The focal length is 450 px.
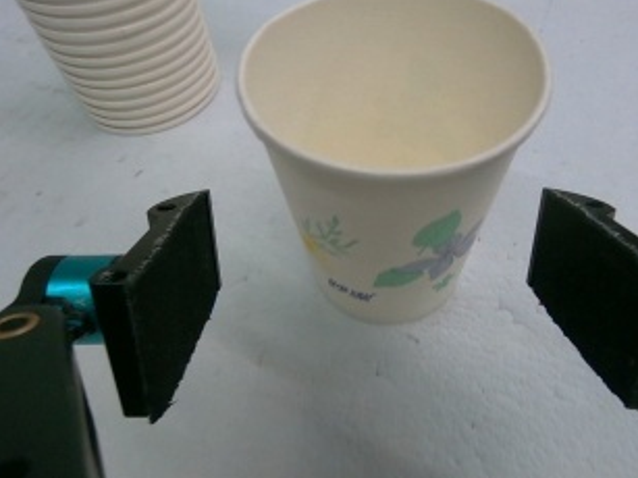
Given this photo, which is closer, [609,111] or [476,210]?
[476,210]

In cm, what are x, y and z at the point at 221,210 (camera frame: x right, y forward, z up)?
(-4.0, 18.8, 1.2)

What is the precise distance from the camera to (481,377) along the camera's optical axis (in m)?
0.136

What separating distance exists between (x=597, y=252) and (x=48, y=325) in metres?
0.094

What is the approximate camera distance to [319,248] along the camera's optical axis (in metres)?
0.123

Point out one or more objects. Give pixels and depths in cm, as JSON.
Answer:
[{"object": "single paper cup", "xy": [397, 202], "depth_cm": 9.1}]

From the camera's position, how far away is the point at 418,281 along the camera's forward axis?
12.3 cm

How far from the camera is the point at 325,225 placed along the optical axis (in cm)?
10.8

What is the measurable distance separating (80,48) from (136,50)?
2.2 cm

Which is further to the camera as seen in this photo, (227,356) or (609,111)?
(609,111)

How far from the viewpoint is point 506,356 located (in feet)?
0.457

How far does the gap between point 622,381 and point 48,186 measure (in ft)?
0.734

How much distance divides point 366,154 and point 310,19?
0.045m

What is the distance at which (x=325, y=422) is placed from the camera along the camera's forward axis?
133mm

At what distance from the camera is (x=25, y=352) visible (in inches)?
2.44

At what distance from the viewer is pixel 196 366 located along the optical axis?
0.486ft

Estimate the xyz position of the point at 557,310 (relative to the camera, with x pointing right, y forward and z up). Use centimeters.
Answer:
(5.3, 9.7, -1.6)

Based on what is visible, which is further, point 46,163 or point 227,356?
point 46,163
